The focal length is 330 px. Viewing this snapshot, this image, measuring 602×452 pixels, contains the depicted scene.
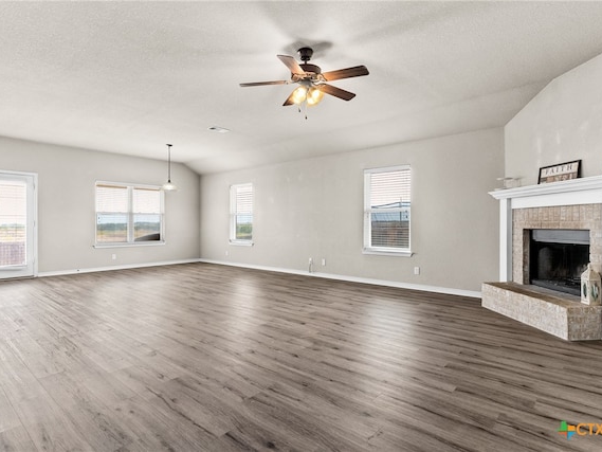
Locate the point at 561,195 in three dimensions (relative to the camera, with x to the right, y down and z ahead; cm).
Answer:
(307, -36, 377)

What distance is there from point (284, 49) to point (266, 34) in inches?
11.7

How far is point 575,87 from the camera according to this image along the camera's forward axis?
3631 mm

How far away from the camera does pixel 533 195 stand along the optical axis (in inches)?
164

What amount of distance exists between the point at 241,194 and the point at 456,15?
292 inches

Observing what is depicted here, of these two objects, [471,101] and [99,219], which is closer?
[471,101]

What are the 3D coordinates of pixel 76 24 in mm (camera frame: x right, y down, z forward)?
(-1966, -1765, 2914)

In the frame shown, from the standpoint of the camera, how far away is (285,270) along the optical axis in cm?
813

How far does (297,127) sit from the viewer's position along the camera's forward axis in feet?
20.1

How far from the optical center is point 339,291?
5750mm

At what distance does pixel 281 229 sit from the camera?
822 cm

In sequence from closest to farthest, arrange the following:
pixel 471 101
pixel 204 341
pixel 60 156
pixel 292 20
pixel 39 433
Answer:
pixel 39 433 → pixel 292 20 → pixel 204 341 → pixel 471 101 → pixel 60 156

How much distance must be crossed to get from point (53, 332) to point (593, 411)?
478 centimetres

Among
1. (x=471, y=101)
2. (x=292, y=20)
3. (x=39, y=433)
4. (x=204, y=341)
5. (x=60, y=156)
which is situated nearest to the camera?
(x=39, y=433)

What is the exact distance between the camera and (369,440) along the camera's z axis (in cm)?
176

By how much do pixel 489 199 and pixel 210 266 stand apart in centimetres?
711

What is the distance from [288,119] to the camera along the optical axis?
565cm

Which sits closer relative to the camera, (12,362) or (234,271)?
(12,362)

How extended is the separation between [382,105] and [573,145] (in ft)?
7.97

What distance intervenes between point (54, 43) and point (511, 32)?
4.33 m

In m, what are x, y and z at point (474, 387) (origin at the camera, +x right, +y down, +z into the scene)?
(1.25, 1.16, 2.31)

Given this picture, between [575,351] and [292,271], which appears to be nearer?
[575,351]

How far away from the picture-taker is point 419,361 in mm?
2772
